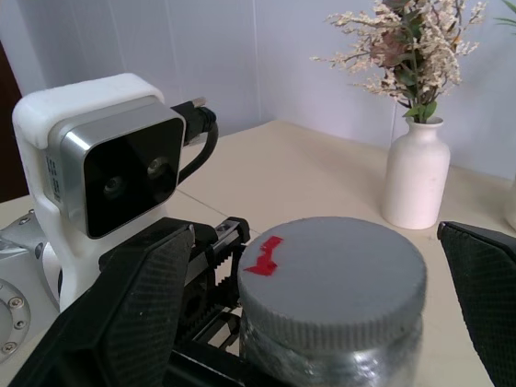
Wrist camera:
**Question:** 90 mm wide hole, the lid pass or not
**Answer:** Yes

